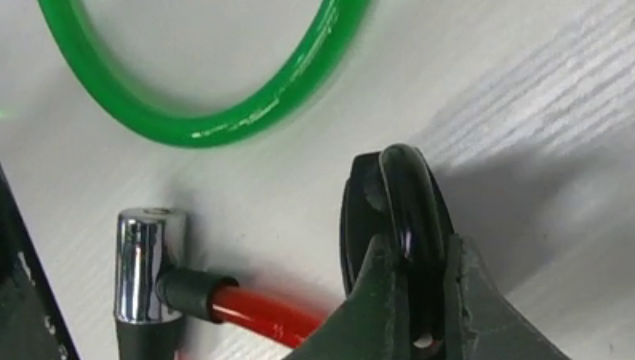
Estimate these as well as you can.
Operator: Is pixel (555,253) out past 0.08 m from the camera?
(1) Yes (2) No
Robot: 1
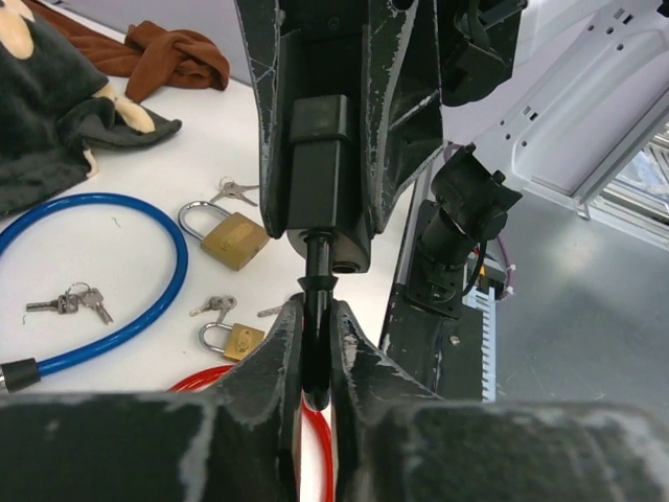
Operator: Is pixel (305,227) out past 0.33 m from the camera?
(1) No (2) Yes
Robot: 1
